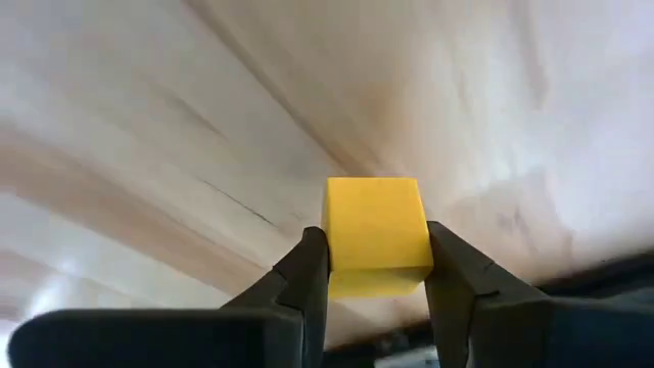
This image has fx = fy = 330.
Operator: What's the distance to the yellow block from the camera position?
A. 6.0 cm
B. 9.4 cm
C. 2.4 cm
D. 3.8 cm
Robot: B
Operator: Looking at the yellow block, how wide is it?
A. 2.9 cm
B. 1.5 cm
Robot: A
